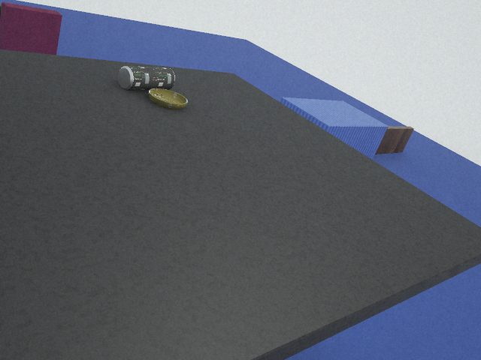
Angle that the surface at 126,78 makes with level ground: 90 deg
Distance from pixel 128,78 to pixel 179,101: 5 inches
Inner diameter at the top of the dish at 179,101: 3 inches
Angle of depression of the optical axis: 25 deg
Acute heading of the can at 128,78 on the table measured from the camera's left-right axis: 49 deg
